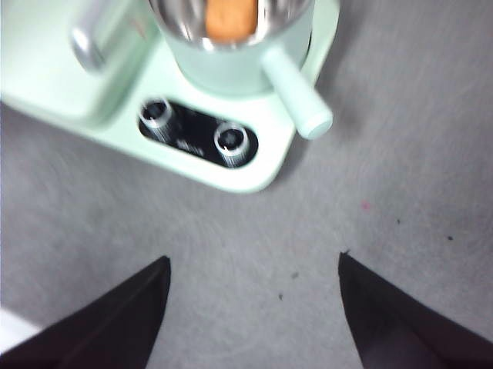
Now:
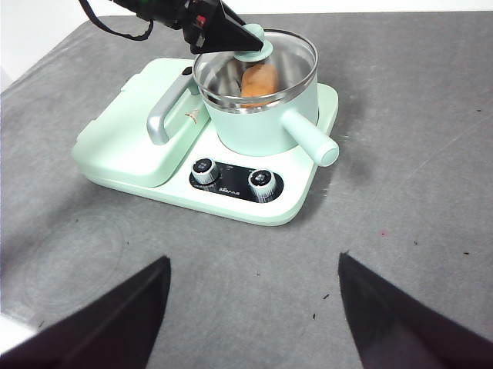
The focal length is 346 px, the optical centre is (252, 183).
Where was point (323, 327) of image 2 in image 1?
[288, 308]
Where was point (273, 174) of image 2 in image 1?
[246, 132]
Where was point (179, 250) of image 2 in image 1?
[131, 207]
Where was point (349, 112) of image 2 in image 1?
[347, 32]
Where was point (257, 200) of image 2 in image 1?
[226, 164]
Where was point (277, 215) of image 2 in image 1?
[249, 185]
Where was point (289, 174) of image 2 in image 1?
[265, 133]
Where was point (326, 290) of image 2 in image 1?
[295, 268]
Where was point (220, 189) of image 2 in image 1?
[179, 143]
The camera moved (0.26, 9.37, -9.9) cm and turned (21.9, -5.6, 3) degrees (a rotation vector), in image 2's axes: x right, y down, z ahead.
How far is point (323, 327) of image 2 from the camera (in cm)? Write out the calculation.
Match in image 1: (288, 308)
Lens distortion: small
Without the rotation = (288, 308) rotated by (-21.9, 5.6, -3) degrees = (350, 493)
Disparity in y = 493 − 327 = 166 px
Pixels from centre = 493 − 183 = 310 px
Depth = (focal length × move down − pixels from centre × move ahead) / disparity = (346 × 9.37 − 310 × (-9.9)) / 166 = (3242.02 − (-3069)) / 166 = 6311.02 / 166 = 38.0 cm
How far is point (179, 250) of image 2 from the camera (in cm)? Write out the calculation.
Match in image 1: (131, 207)
Lens distortion: small
Without the rotation = (131, 207) rotated by (-21.9, 5.6, -3) degrees = (162, 354)
Disparity in y = 354 − 250 = 104 px
Pixels from centre = 354 − 183 = 171 px
Depth = (focal length × move down − pixels from centre × move ahead) / disparity = (346 × 9.37 − 171 × (-9.9)) / 104 = (3242.02 − (-1692.9)) / 104 = 4934.92 / 104 = 47.5 cm
